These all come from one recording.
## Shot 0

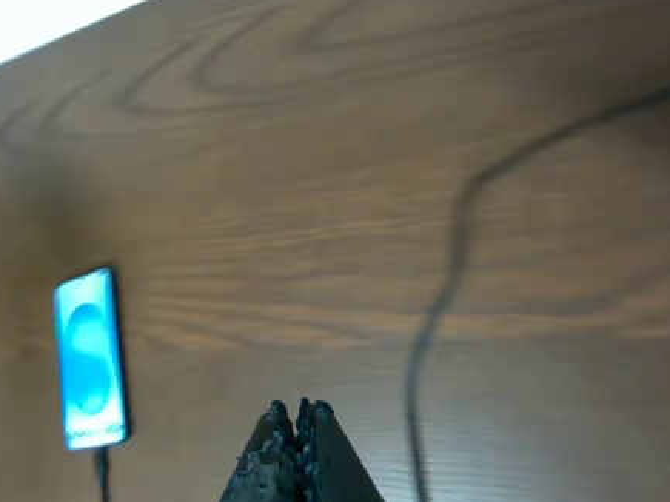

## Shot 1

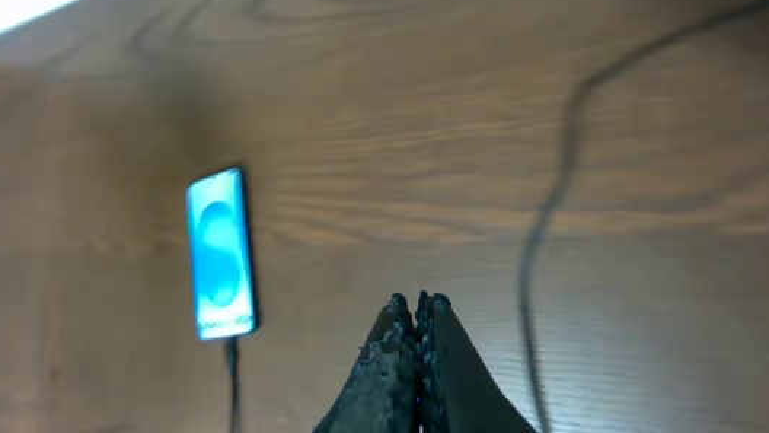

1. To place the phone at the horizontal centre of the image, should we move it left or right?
right
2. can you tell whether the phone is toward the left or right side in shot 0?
left
